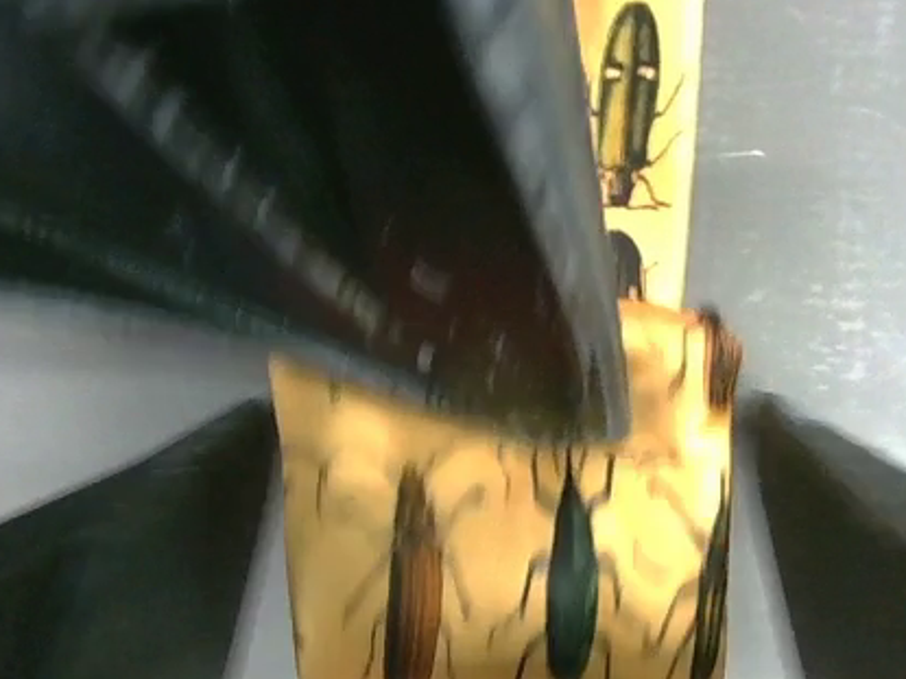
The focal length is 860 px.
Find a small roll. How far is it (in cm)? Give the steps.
Position in the image: (485, 579)
Edges: (286, 543), (727, 505)
Size in the image = sqrt((727 - 286)**2 + (543 - 505)**2) = 443 px
True size ~ 5.5 cm
Depth = focal length * true size / size in the image = 860 * 5.5 / 443 = 10.7 cm
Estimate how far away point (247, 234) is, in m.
0.07
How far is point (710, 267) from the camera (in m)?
0.14
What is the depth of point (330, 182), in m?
0.07
